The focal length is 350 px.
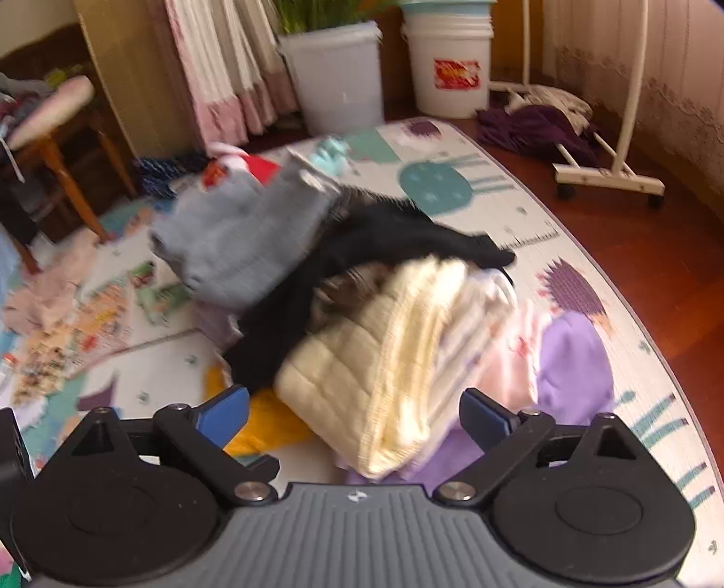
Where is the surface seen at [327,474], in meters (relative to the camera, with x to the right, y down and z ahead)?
(-0.042, 0.220, 0.385)

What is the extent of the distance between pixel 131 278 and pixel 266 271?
50.5 cm

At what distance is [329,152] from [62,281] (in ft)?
2.727

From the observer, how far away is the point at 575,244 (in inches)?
23.14

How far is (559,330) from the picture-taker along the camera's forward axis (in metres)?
0.338

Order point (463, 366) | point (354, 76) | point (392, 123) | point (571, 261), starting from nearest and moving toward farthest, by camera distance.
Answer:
point (463, 366), point (571, 261), point (354, 76), point (392, 123)

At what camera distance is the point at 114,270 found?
2.515ft

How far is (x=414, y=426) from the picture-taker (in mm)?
287

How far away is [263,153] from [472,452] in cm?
107.1

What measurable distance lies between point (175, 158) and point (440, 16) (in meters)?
1.047

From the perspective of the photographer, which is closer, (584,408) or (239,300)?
(584,408)

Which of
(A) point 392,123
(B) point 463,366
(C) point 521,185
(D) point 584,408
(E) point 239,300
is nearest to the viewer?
(B) point 463,366

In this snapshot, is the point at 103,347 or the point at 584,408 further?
the point at 103,347

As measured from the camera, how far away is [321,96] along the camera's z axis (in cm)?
98.1

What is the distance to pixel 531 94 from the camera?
0.972 meters

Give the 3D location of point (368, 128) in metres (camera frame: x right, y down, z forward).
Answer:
(0.022, -0.550, 1.067)

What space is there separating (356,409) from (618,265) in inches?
22.76

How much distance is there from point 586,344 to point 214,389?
1.623ft

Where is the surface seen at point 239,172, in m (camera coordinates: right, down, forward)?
(-0.193, -0.195, 0.508)

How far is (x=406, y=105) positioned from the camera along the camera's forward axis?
1180 mm

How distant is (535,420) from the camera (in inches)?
3.23

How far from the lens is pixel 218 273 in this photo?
1.393 feet
